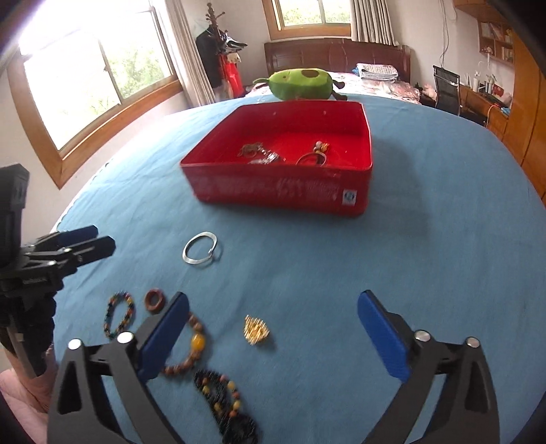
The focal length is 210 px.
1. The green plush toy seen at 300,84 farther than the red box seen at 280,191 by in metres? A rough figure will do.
The depth of the green plush toy seen at 300,84 exceeds that of the red box seen at 280,191 by 0.21 metres.
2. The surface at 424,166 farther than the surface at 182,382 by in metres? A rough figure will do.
The depth of the surface at 424,166 exceeds that of the surface at 182,382 by 0.12 metres.
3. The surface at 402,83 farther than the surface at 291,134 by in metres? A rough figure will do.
The depth of the surface at 402,83 exceeds that of the surface at 291,134 by 1.12 metres.
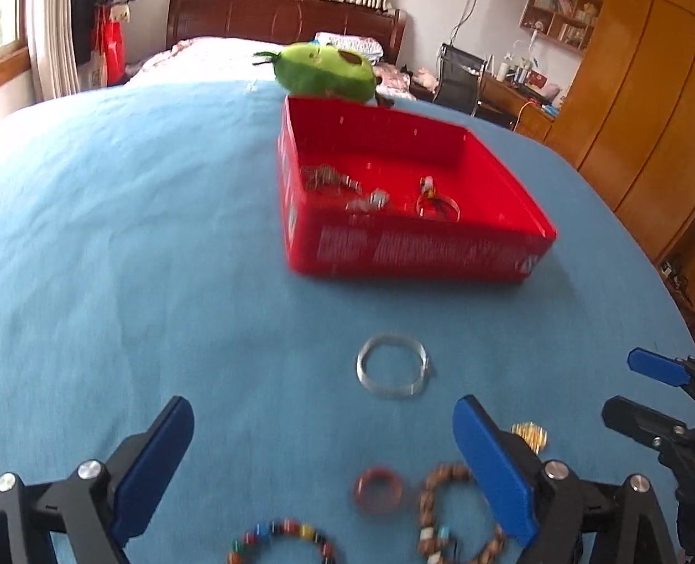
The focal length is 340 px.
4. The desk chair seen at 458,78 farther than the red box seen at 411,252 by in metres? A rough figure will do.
The depth of the desk chair seen at 458,78 exceeds that of the red box seen at 411,252 by 1.74 metres.
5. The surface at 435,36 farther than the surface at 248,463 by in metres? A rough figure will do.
The depth of the surface at 435,36 exceeds that of the surface at 248,463 by 2.15 metres.
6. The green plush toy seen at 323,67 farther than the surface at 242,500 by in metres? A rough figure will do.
The depth of the green plush toy seen at 323,67 exceeds that of the surface at 242,500 by 0.34 metres.
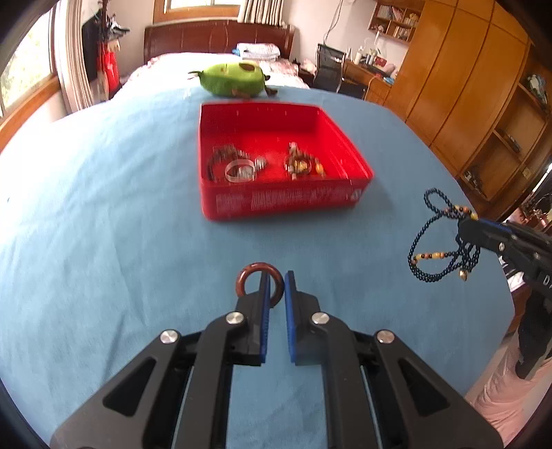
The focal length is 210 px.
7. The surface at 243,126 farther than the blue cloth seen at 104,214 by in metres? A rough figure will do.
The depth of the surface at 243,126 exceeds that of the blue cloth seen at 104,214 by 0.16 metres.
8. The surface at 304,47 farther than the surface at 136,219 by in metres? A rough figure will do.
The depth of the surface at 304,47 exceeds that of the surface at 136,219 by 1.80 metres.
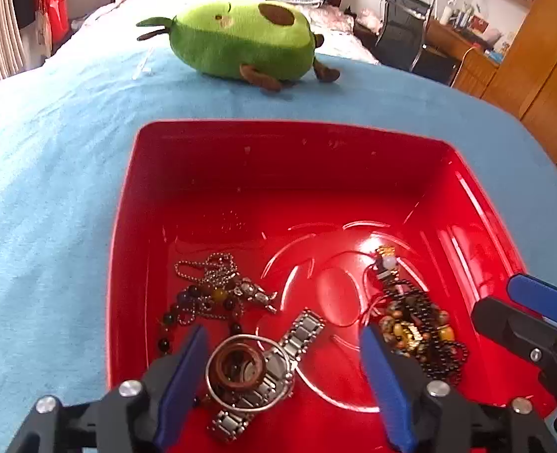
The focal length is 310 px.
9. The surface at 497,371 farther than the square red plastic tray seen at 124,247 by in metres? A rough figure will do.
The depth of the surface at 497,371 exceeds that of the square red plastic tray seen at 124,247 by 0.04 metres.
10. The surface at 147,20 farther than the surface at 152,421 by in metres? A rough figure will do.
The depth of the surface at 147,20 exceeds that of the surface at 152,421 by 0.22 metres.
